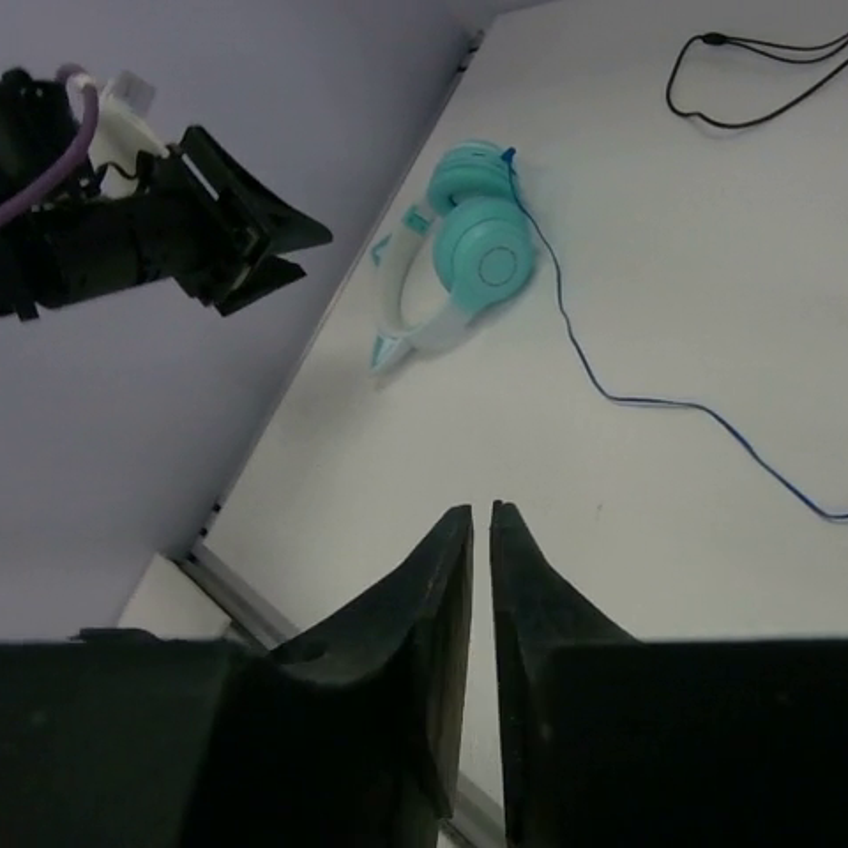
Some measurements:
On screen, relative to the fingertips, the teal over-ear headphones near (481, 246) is higher.
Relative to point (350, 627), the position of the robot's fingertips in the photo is higher.
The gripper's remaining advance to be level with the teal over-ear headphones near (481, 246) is 0.378 m.
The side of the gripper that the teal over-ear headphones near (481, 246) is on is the left.
